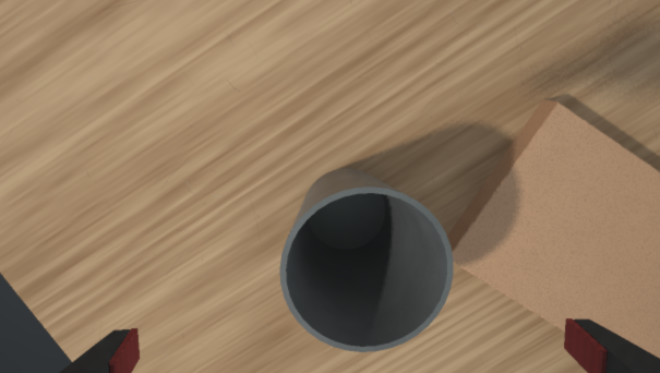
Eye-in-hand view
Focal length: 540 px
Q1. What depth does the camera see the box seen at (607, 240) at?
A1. The distance between the lens and the box seen at (607, 240) is 14.5 inches.

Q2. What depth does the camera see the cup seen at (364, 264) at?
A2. The distance between the lens and the cup seen at (364, 264) is 13.9 inches.

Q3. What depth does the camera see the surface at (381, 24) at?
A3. The distance between the lens and the surface at (381, 24) is 13.7 inches.

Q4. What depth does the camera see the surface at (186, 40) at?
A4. The distance between the lens and the surface at (186, 40) is 13.5 inches.

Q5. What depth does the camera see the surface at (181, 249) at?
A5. The distance between the lens and the surface at (181, 249) is 14.7 inches.

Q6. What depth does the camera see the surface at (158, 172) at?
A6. The distance between the lens and the surface at (158, 172) is 14.2 inches.

